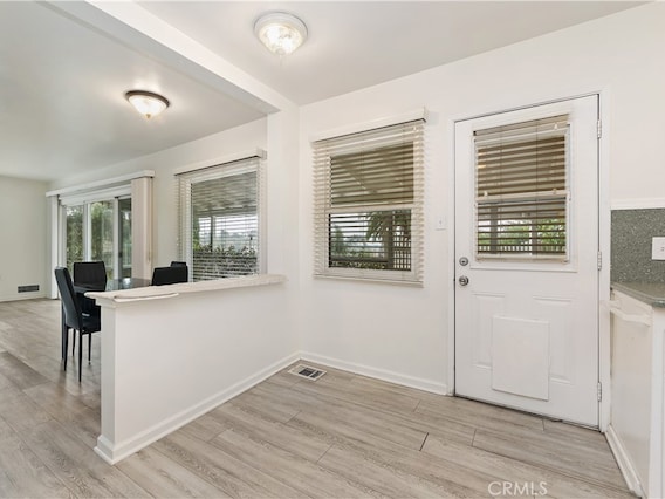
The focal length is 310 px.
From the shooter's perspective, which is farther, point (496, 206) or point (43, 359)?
point (43, 359)

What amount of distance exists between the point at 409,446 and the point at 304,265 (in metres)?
1.77

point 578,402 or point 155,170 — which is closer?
point 578,402

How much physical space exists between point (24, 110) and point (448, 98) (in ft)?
13.6

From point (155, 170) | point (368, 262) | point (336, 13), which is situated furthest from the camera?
point (155, 170)

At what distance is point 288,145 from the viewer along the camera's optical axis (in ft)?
9.68

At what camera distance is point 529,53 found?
2.18 m

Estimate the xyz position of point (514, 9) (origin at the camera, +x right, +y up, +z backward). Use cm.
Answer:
(107, 142, -190)

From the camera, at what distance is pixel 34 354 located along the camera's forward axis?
10.2 feet

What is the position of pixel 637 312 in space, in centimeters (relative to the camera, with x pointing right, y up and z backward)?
(145, -30, -156)

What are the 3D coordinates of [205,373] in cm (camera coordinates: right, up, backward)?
(-90, -87, -215)

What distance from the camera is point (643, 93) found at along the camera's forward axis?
1.90 meters

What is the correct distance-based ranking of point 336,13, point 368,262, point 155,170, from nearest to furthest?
point 336,13, point 368,262, point 155,170

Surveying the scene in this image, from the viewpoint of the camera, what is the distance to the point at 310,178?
9.95 feet

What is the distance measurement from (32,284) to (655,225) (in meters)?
9.47

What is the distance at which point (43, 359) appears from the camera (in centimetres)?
300

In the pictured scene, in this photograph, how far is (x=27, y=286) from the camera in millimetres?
6287

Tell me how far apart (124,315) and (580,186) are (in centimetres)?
282

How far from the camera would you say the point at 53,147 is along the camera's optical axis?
4.25 meters

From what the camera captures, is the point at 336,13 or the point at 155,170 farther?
the point at 155,170

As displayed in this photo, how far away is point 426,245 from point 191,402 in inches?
80.9

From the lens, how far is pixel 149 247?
4.52 m

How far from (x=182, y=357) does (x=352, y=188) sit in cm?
190
